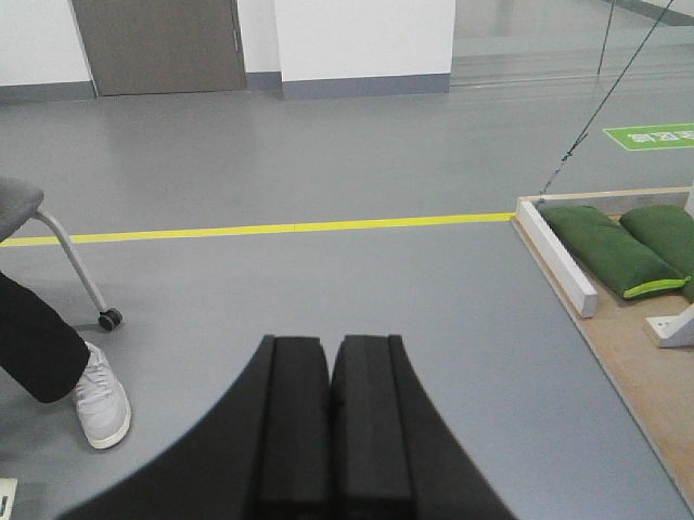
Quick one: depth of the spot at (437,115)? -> approximately 2.77 metres
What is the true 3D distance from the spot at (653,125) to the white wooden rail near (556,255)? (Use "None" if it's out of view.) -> approximately 1.44 metres
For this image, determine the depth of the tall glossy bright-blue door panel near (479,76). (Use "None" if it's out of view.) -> None
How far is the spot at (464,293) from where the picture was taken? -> approximately 1.53 metres
